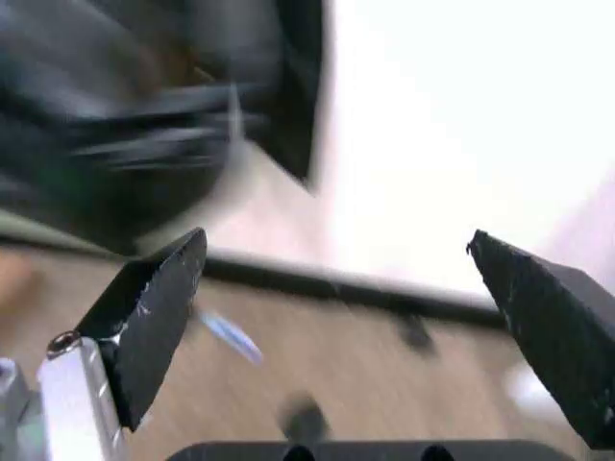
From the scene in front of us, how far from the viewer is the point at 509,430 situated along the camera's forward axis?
0.423 m

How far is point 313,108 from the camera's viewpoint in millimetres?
358

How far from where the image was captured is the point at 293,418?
0.428 m

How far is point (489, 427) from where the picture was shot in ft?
1.391

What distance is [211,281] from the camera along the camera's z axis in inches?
23.15

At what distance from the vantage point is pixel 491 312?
527 millimetres

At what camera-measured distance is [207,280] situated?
0.588 m
